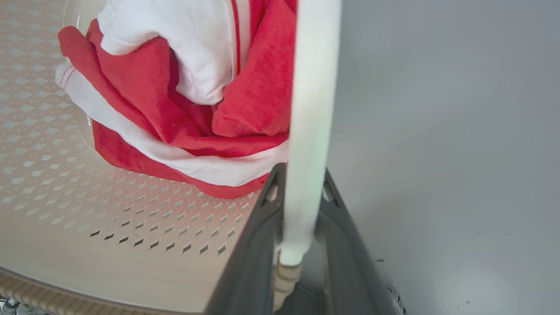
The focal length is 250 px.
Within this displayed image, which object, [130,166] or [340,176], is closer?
[130,166]

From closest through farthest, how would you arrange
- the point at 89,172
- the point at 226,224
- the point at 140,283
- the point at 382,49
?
the point at 140,283, the point at 226,224, the point at 89,172, the point at 382,49

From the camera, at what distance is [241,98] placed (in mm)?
175

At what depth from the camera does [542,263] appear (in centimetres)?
31.7

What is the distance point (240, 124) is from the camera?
185 millimetres

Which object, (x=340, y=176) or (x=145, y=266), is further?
(x=340, y=176)

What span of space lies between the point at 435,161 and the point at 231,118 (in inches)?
10.97

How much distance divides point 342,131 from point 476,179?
18.7cm

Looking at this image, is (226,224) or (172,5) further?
(226,224)

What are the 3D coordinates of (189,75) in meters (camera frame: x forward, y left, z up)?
(0.185, 0.066, 0.060)

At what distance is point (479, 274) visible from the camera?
13.60 inches

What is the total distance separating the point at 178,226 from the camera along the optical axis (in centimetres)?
19.4

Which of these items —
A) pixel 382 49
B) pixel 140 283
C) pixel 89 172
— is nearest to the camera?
pixel 140 283

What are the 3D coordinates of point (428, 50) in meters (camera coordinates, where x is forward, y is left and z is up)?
(0.288, -0.180, 0.130)

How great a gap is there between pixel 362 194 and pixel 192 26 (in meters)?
0.30

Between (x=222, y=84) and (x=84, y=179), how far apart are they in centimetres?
16.5

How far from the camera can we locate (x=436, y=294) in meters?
0.37

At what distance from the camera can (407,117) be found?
12.29 inches

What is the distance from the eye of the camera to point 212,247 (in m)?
0.18

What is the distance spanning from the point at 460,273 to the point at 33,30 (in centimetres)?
59.6

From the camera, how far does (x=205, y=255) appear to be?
0.17 meters

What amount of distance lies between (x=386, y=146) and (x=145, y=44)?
0.29 meters

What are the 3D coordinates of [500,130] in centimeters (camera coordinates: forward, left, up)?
(28.6, -27.2, 3.3)
